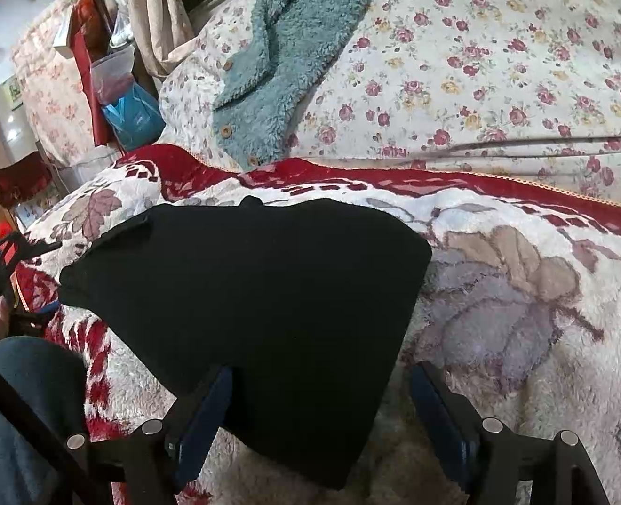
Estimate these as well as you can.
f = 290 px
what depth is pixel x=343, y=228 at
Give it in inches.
Depth: 6.1 in.
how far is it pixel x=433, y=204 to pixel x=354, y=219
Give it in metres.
About 0.116 m.
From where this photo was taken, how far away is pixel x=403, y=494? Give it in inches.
The camera is 2.7 in from pixel x=403, y=494.
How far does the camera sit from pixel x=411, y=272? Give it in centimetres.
It's about 13.0 cm away.
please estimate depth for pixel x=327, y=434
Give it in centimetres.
I'd say 9.2 cm.
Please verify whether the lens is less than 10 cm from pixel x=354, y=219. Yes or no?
No.
